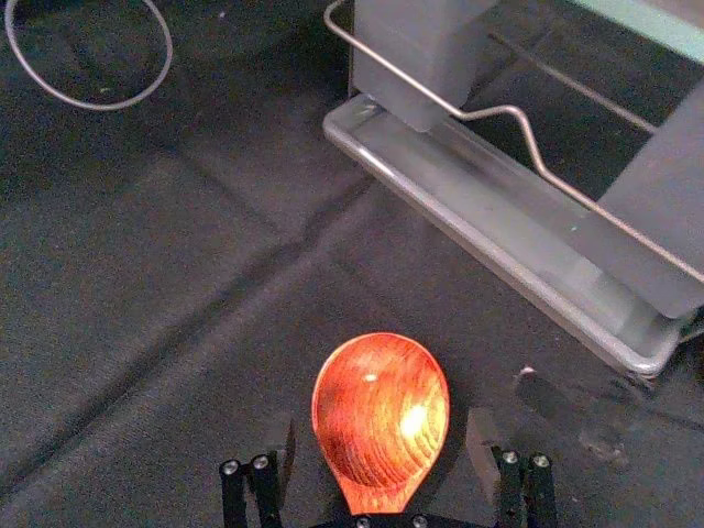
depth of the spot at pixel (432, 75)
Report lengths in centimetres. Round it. 21 cm
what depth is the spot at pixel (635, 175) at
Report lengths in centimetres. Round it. 17 cm
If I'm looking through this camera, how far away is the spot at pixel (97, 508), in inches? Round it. 8 in
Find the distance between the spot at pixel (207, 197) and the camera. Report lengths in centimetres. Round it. 27 cm
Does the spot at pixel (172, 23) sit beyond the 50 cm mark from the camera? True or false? False
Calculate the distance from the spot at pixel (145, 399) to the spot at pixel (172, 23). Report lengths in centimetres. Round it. 29 cm
